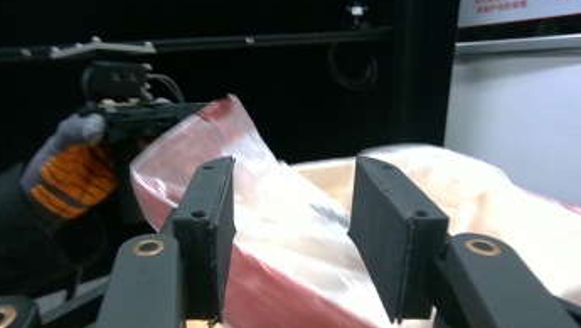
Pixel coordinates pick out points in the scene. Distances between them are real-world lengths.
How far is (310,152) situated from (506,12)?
94.6cm

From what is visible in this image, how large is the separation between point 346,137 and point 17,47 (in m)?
1.313

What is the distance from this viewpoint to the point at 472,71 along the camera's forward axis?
1673 millimetres

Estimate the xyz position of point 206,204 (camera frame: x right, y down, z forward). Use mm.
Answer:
(-19, 9, 82)

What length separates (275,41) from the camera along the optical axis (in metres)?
1.395

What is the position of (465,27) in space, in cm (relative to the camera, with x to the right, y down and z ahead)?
(75.4, -59.2, 163.6)

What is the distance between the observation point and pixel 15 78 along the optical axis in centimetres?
110.0

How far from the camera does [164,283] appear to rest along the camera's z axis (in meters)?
0.061

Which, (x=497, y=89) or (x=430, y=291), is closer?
(x=430, y=291)

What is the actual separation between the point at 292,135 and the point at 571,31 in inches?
41.62

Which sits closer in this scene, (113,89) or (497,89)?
(113,89)

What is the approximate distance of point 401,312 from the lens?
85 millimetres

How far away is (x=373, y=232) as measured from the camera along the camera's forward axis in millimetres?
100

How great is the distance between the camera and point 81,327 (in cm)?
6.4

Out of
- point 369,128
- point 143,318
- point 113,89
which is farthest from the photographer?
point 369,128

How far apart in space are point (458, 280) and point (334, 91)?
1.633m

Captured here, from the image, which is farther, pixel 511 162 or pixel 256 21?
pixel 511 162

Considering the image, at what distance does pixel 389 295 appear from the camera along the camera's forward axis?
3.50 inches

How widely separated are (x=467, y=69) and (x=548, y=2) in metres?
0.385

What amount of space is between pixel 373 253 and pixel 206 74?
136.4cm

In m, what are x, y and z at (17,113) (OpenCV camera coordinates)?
(-0.894, -0.166, 1.126)

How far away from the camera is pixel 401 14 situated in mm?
1554

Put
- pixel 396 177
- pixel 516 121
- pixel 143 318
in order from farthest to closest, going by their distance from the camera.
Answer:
1. pixel 516 121
2. pixel 396 177
3. pixel 143 318
